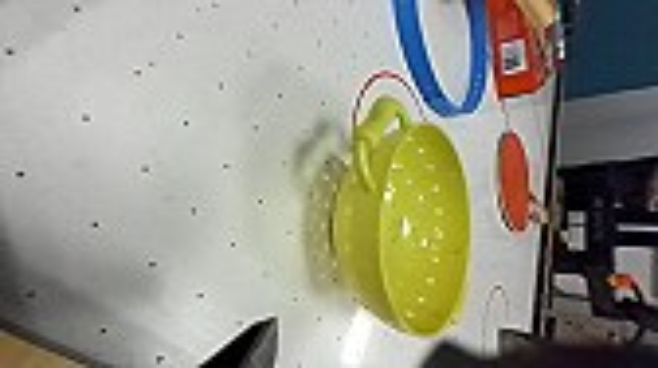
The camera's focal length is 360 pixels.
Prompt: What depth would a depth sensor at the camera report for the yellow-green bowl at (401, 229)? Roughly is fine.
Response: 25 cm.

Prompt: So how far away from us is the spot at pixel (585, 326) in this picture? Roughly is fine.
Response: 185 cm.

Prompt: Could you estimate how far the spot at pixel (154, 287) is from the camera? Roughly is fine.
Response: 14 cm.

